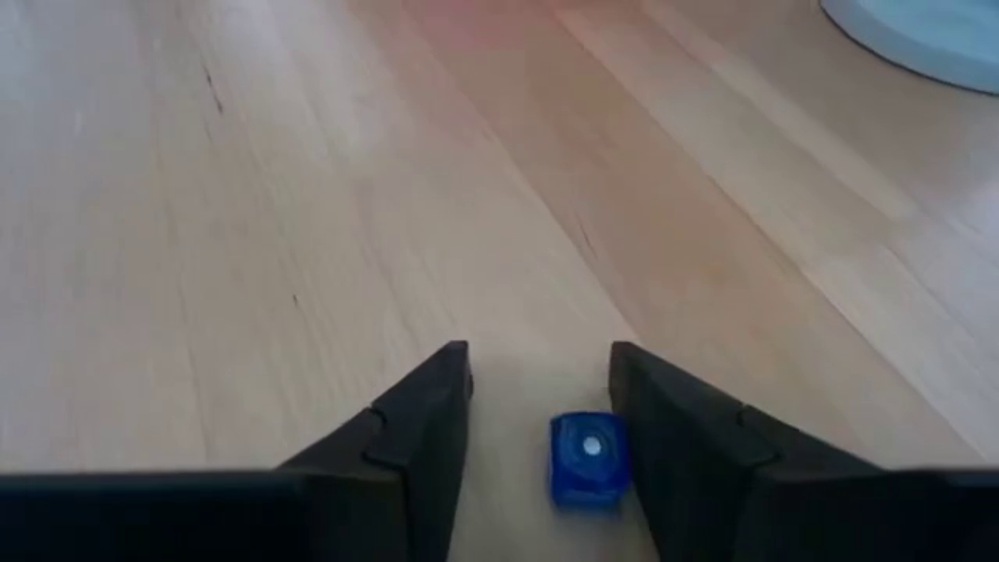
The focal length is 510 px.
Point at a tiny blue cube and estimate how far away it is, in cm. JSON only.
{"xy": [589, 458], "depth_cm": 9.0}
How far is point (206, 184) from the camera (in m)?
0.13
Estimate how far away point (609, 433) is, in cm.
9.2
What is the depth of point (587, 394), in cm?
10.5
